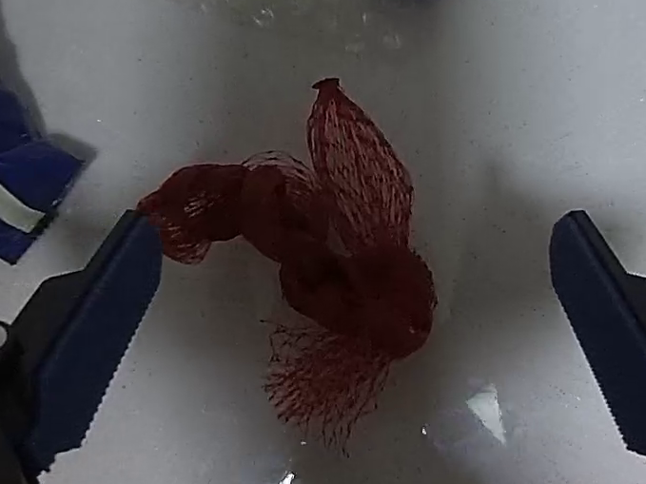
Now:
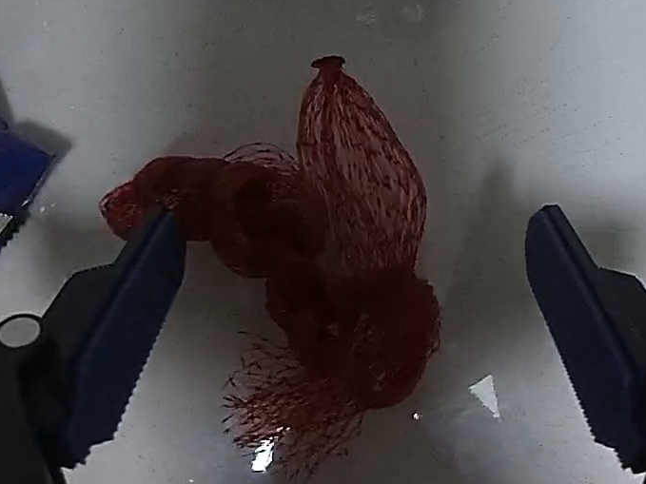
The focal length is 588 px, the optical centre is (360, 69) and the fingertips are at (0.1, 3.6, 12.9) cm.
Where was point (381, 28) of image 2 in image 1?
[367, 55]
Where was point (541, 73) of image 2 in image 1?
[511, 95]
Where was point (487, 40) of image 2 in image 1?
[461, 65]
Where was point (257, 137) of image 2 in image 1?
[268, 147]
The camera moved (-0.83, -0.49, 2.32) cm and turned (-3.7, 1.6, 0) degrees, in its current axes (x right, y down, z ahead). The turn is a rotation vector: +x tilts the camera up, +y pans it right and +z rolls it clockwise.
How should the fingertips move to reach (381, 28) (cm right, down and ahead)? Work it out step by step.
In image 1: (367, 55)
Lens distortion: small
Without the rotation = (367, 55) rotated by (3.7, -1.6, 0) degrees = (351, 17)
Parallax in x = 351 − 381 = -30 px
Pixels from centre = 351 − 360 = -9 px
Depth = (focal length × move right − pixels from centre × move ahead) ÷ parallax = (588 × (-0.83) − (-9) × 2.32) ÷ (-30) = (-488.04 − (-20.88)) ÷ (-30) = -467.16 ÷ (-30) = 15.6 cm
Right of the camera = (x − centre x) × depth ÷ focal length = (381 − 360) × 15.6 ÷ 588 = 0.6 cm
Down from the camera = (y − centre y) × depth ÷ focal length = (28 − 69) × 15.6 ÷ 588 = -1.1 cm
Offset = (right, down, depth) − fingertips = (0.6, -1.1, 15.6) − (0.1, 3.6, 12.9) = (0.5, -4.7, 2.7) cm
Between the fingers? no
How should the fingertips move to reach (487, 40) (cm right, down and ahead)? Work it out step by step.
In image 1: (461, 65)
Lens distortion: small
Without the rotation = (461, 65) rotated by (3.7, -1.6, 0) degrees = (444, 27)
Parallax in x = 444 − 487 = -43 px
Pixels from centre = 444 − 360 = 84 px
Depth = (focal length × move right − pixels from centre × move ahead) ÷ parallax = (588 × (-0.83) − 84 × 2.32) ÷ (-43) = (-488.04 − 194.88) ÷ (-43) = -682.92 ÷ (-43) = 15.9 cm
Right of the camera = (x − centre x) × depth ÷ focal length = (487 − 360) × 15.9 ÷ 588 = 3.4 cm
Down from the camera = (y − centre y) × depth ÷ focal length = (40 − 69) × 15.9 ÷ 588 = -0.8 cm
Offset = (right, down, depth) − fingertips = (3.4, -0.8, 15.9) − (0.1, 3.6, 12.9) = (3.3, -4.4, 3.0) cm
Between the fingers? no
